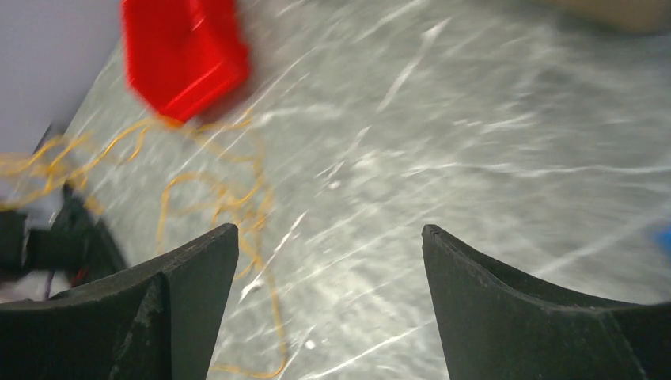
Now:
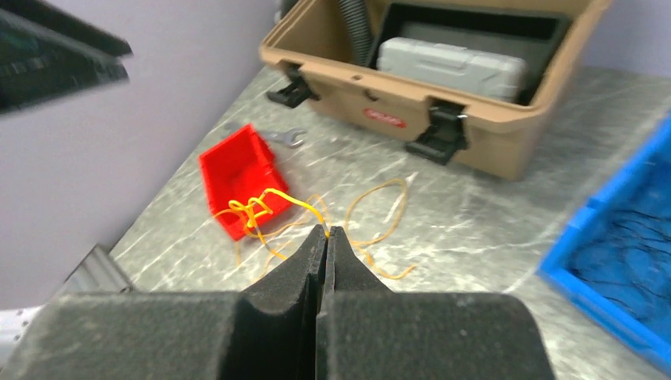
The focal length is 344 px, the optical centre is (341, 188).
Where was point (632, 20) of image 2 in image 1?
out of view
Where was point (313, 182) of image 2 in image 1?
[283, 41]
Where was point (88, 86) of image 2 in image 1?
moved
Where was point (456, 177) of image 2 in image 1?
[519, 30]
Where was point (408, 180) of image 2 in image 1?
[428, 35]
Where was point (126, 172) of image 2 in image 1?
[56, 29]
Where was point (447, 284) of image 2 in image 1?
[466, 228]
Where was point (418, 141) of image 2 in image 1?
out of view
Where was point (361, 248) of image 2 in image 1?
[335, 154]
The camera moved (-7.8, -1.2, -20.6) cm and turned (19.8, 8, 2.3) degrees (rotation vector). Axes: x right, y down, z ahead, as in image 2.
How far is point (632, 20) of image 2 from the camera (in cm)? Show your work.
Match in image 1: out of view, so can't triangulate
Estimated depth ≈ 45.7 cm
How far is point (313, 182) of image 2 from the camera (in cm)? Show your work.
Match in image 1: (283, 41)
Lens distortion: small
Without the rotation = (283, 41) rotated by (-19.8, -8, -2.3) degrees = (235, 169)
Shift in x = 235 − 313 = -78 px
Pixels from centre = 235 − 341 = -106 px
Depth = (focal length × move right − pixels from centre × move ahead) / shift = (344 × (-7.8) − (-106) × (-20.6)) / (-78) = (-2683.2 − 2183.6) / (-78) = -4866.8 / (-78) = 62.4 cm
